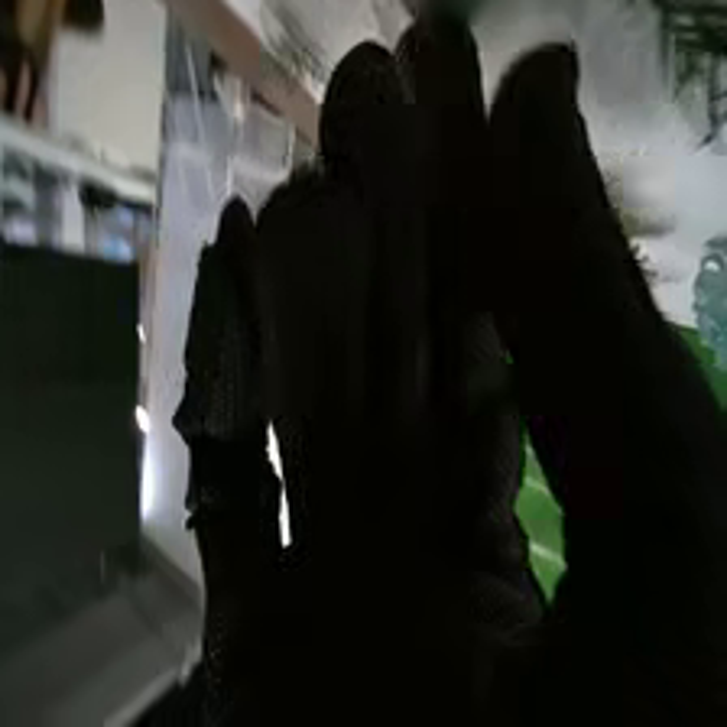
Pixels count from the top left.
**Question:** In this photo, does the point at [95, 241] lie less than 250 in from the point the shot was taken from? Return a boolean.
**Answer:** true

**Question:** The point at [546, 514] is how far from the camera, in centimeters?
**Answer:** 127.8 cm

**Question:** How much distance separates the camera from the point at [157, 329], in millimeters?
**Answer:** 3221 mm

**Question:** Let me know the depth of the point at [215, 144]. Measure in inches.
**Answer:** 109.6 in

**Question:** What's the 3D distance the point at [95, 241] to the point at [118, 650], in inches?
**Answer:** 112.5 in

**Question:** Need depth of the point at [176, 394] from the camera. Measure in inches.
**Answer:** 125.4 in

